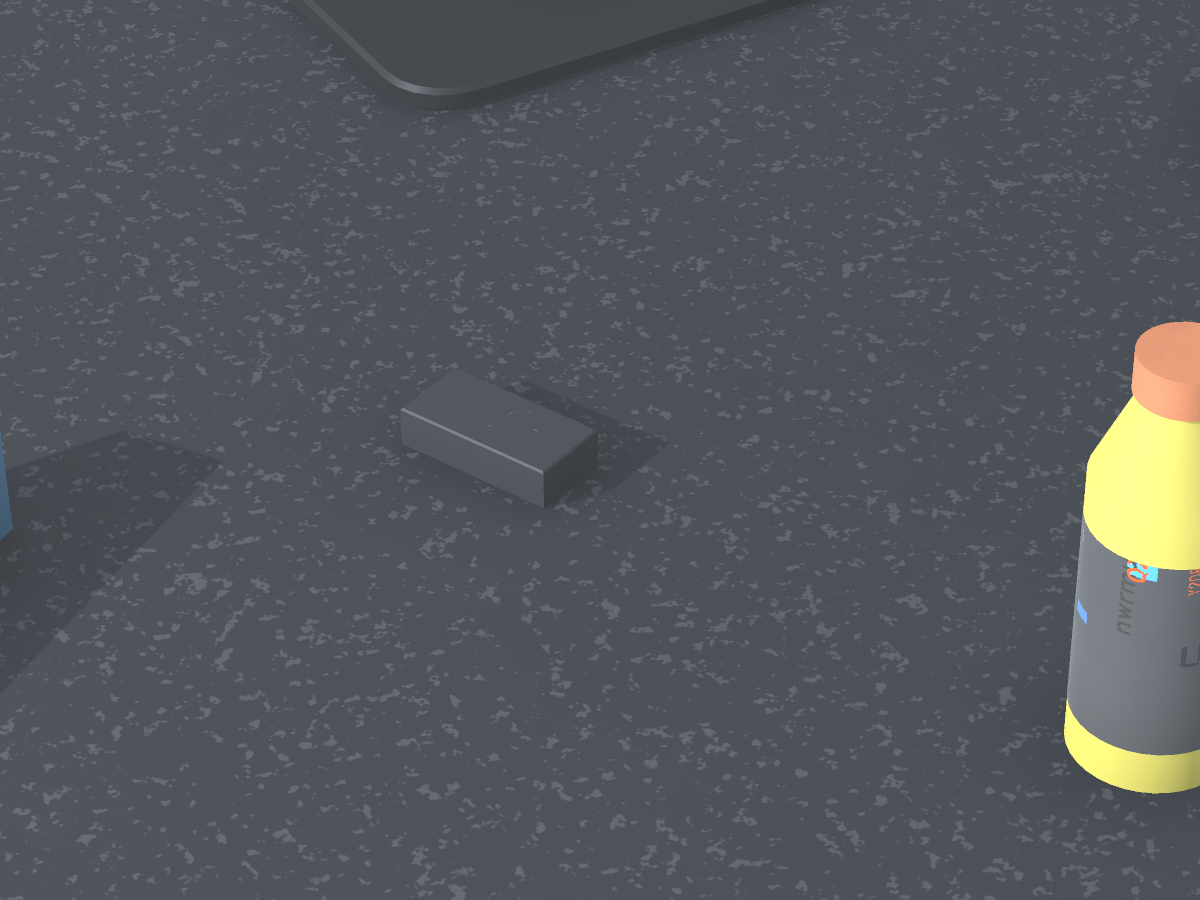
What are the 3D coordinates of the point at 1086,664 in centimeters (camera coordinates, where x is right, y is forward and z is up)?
(14.2, 110.8, -6.3)

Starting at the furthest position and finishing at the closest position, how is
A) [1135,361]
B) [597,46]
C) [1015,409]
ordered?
[597,46], [1015,409], [1135,361]

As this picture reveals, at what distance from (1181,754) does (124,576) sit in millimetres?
339

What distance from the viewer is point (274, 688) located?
1161mm

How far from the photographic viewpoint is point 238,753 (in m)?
1.14

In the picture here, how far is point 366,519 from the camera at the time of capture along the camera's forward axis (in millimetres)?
1229

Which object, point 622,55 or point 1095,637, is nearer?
point 1095,637

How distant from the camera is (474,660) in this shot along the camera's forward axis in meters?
1.17

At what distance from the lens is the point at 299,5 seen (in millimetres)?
1487

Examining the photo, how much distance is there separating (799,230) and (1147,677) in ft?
1.04

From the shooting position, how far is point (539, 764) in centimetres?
113.2

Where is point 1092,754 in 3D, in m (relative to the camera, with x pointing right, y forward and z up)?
(0.146, 1.123, -0.090)

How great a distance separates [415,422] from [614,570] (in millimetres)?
92

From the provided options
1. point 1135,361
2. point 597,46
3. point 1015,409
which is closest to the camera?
point 1135,361

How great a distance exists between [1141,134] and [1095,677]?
0.36m

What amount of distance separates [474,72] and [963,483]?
297 millimetres

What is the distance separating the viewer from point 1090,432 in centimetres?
126.4

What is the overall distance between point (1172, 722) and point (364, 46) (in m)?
0.49

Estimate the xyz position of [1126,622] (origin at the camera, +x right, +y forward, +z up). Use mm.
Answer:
(151, 1086, -49)

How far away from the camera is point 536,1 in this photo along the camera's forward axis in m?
1.48

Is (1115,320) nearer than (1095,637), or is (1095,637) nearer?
(1095,637)

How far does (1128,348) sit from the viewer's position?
1.30 meters

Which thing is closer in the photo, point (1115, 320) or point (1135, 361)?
point (1135, 361)
